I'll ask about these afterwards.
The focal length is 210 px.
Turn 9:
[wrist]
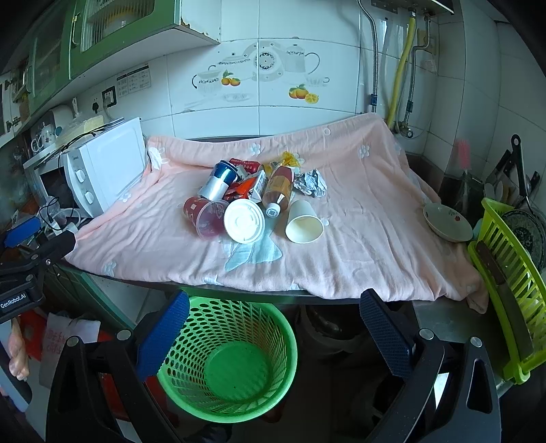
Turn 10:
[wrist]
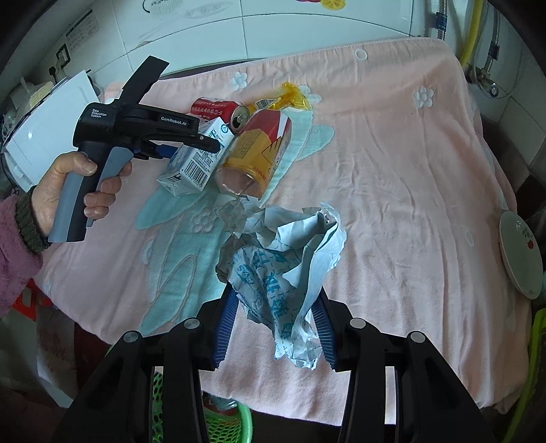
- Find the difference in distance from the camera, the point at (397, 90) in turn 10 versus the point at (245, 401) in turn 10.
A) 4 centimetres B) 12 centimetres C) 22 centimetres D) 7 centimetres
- B) 12 centimetres
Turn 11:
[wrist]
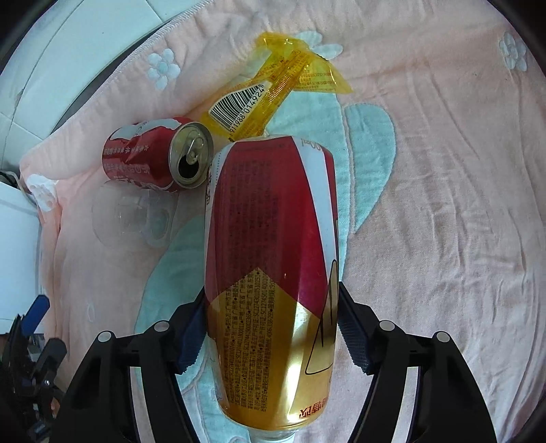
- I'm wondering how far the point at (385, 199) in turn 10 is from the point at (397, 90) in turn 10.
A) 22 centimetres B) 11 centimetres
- A) 22 centimetres
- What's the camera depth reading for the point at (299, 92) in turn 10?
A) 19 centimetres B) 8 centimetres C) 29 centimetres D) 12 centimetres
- C) 29 centimetres
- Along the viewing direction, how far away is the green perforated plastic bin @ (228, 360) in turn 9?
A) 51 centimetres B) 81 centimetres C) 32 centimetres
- A) 51 centimetres
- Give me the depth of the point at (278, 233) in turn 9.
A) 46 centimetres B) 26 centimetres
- A) 46 centimetres
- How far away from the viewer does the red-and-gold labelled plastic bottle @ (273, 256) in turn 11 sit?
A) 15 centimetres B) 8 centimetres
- B) 8 centimetres
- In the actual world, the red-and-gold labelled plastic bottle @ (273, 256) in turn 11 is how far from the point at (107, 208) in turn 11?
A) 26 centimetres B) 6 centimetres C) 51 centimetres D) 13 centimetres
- A) 26 centimetres
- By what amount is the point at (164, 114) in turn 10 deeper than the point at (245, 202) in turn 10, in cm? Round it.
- 3 centimetres.
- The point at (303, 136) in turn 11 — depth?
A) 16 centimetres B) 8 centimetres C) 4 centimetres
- A) 16 centimetres
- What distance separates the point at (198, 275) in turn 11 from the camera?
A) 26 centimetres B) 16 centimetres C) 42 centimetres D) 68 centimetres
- B) 16 centimetres
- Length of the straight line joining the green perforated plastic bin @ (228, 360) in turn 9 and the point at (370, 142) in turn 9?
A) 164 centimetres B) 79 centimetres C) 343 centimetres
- B) 79 centimetres
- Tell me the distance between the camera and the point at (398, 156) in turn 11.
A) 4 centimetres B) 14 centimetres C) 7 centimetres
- B) 14 centimetres
